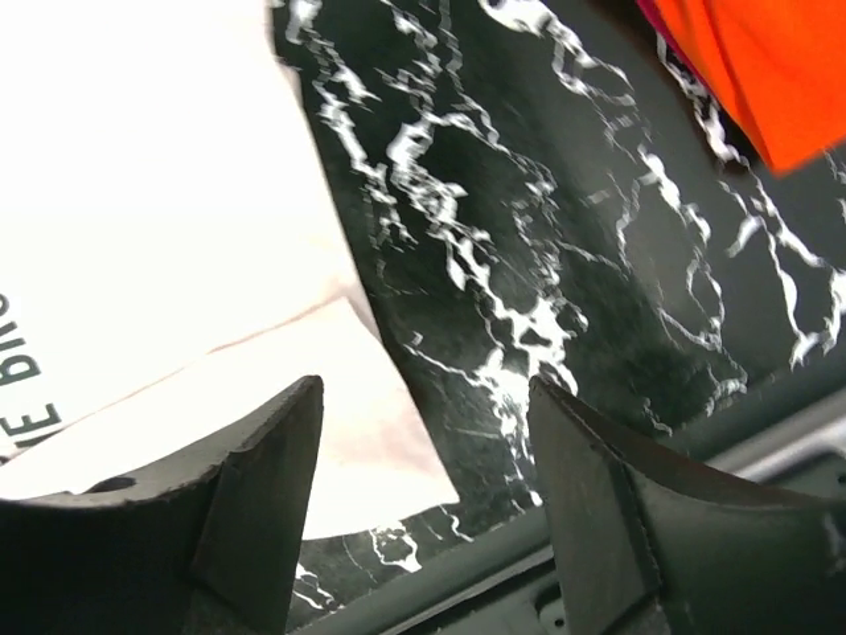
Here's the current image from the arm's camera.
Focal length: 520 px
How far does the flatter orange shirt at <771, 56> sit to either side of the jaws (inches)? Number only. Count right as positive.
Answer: 5.7
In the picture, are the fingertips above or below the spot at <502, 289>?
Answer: below
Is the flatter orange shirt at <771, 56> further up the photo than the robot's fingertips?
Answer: yes
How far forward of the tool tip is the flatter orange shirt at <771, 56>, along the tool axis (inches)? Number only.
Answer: 5.6
